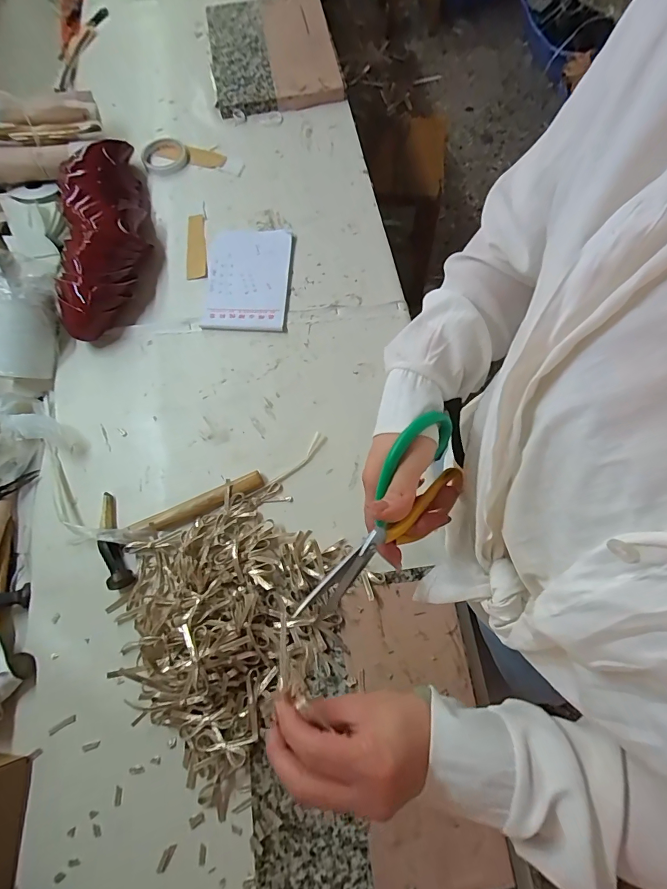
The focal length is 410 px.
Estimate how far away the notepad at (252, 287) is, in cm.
73.4
